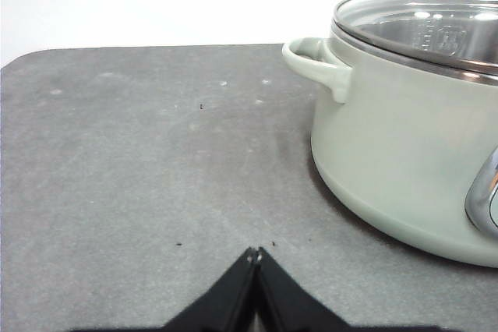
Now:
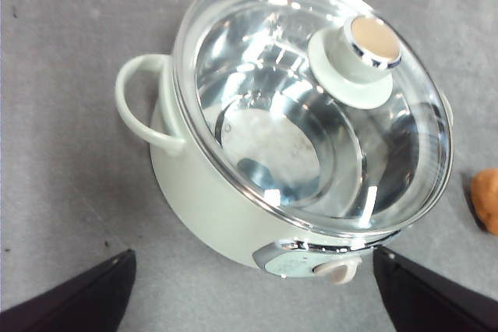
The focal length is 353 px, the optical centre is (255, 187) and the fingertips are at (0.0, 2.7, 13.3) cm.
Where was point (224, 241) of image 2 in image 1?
[414, 201]
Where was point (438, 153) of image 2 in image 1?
out of view
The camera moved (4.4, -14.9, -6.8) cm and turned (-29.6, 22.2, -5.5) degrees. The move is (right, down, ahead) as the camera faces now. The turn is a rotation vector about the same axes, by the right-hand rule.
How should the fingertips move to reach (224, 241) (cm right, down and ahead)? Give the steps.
In image 1: (414, 201)
Lens distortion: small
With the camera's turn undone = (414, 201) rotated by (29.6, -22.2, 5.5) degrees = (281, 20)
Disparity in y = 20 − 241 = -221 px
Pixels from centre = 20 − 187 = -167 px
Depth = (focal length × move down − pixels from centre × move ahead) ÷ disparity = (353 × (-14.9) − (-167) × (-6.8)) ÷ (-221) = (-5259.7 − 1135.6) ÷ (-221) = -6395.3 ÷ (-221) = 28.9 cm
Right of the camera = (x − centre x) × depth ÷ focal length = (224 − 255) × 28.9 ÷ 353 = -2.5 cm
Down from the camera = (y − centre y) × depth ÷ focal length = (241 − 187) × 28.9 ÷ 353 = 4.4 cm
Offset = (right, down, depth) − fingertips = (-2.5, 4.4, 28.9) − (0.0, 2.7, 13.3) = (-2.5, 1.7, 15.6) cm
Would closing now pinch that exact spot? no
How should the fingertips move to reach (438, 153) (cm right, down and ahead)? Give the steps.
In image 1: out of view, so can't triangulate
Depth ≈ 29.9 cm
Right of the camera = (x − centre x) × depth ÷ focal length = (438 − 255) × 29.9 ÷ 353 = 15.5 cm
Down from the camera = (y − centre y) × depth ÷ focal length = (153 − 187) × 29.9 ÷ 353 = -2.9 cm
Offset = (right, down, depth) − fingertips = (15.5, -2.9, 29.9) − (0.0, 2.7, 13.3) = (15.5, -5.6, 16.6) cm
Would closing now pinch that exact spot? no
